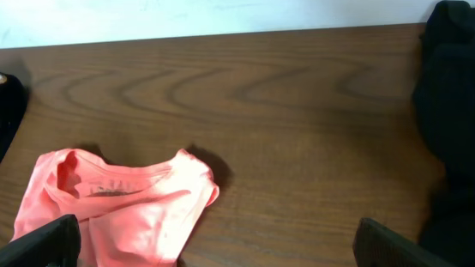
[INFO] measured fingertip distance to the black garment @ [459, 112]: 305 millimeters
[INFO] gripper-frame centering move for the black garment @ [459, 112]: 240 millimeters to the right and 21 millimeters down
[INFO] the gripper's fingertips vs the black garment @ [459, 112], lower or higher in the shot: lower
